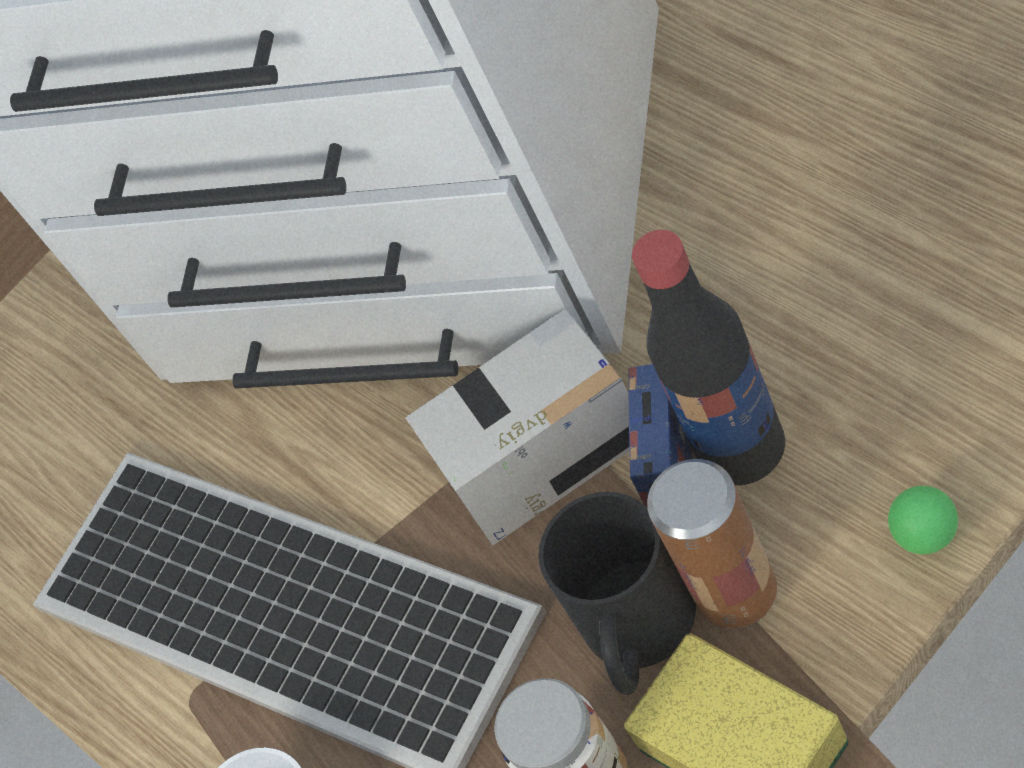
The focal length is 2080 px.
The distance from the camera to the bottle located at (707, 365) is 1.25 metres.
The range from the camera to the mug located at (605, 566) is 1.35 metres.
A straight line from the jar located at (553, 729) to the mug located at (605, 566) would be 0.17 metres long.
The scene depth at the point at (545, 312) is 1.40 metres.
Of the point at (952, 187) and the point at (657, 260), the shallower in depth is the point at (657, 260).
Comparing the jar located at (553, 729) with the point at (990, 748), the object at greater depth is the point at (990, 748).
Between the sponge located at (730, 716) and the point at (142, 516), the one more in the foreground is the sponge located at (730, 716).
